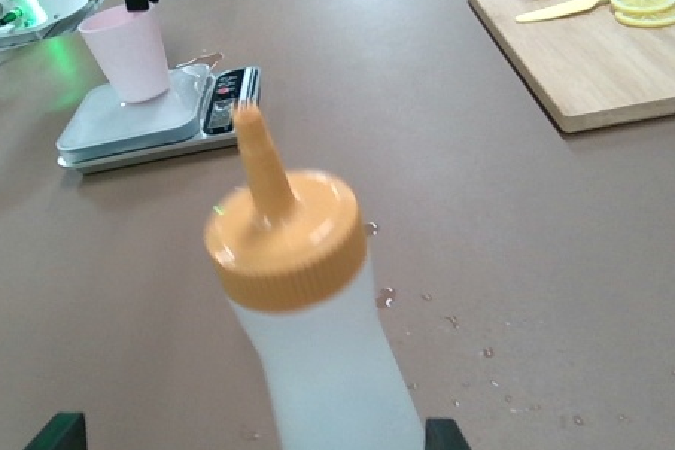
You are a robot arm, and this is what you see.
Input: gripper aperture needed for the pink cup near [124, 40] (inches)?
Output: 2.6 inches or so.
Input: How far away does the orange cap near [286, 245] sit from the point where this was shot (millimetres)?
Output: That's 178 millimetres.
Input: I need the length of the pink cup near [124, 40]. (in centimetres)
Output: around 9.8 centimetres
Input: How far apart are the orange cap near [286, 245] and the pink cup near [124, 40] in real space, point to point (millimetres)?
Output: It's about 441 millimetres.
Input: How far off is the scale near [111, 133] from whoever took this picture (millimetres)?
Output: Roughly 563 millimetres.
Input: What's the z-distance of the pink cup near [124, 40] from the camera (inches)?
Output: The pink cup near [124, 40] sits about 21.6 inches away.
